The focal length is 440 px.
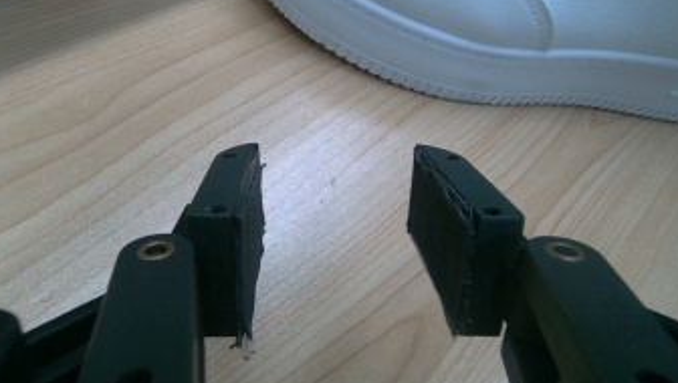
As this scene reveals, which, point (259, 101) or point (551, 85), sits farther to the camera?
point (551, 85)

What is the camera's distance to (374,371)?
13.3 cm

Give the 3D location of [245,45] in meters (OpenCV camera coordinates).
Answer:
(-0.040, -0.062, 0.181)

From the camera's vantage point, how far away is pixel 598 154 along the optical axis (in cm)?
20.8

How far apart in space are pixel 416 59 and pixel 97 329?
15.6 cm

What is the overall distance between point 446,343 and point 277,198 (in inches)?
2.89

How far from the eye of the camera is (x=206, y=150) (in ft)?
0.50

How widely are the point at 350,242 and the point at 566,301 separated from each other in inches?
3.58

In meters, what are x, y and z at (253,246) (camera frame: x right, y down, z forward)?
(-0.018, 0.012, 0.090)

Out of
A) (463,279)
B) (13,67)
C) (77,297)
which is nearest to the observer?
(463,279)

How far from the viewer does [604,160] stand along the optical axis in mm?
207

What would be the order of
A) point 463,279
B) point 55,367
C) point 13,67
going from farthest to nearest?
point 13,67
point 463,279
point 55,367

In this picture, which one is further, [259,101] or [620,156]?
[620,156]

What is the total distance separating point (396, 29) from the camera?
0.552 ft

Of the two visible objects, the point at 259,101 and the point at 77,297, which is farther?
the point at 259,101

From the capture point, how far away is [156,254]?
0.07m

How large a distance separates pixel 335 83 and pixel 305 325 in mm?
101

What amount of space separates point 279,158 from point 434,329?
0.08 m

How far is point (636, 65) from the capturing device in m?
0.19

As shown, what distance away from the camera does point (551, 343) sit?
6.5 cm

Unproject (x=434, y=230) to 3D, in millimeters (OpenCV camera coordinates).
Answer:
(21, 9, 98)

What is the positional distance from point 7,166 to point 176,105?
5.8cm

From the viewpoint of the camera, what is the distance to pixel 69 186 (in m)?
0.13
